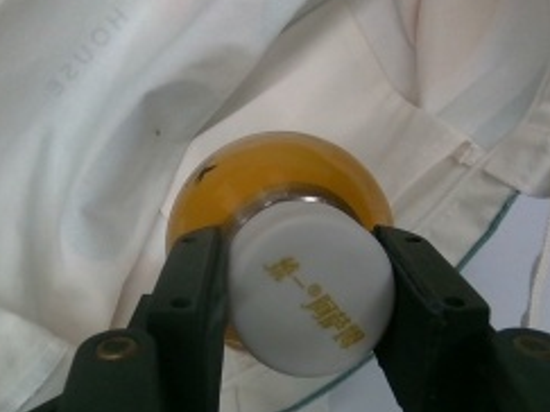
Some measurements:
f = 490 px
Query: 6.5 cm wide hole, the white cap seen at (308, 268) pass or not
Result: yes
